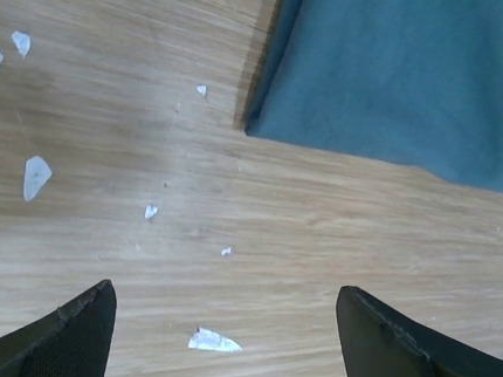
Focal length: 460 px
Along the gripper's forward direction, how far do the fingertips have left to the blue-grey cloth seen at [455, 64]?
13.3 cm in the pointing direction.
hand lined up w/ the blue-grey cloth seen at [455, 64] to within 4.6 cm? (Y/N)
N
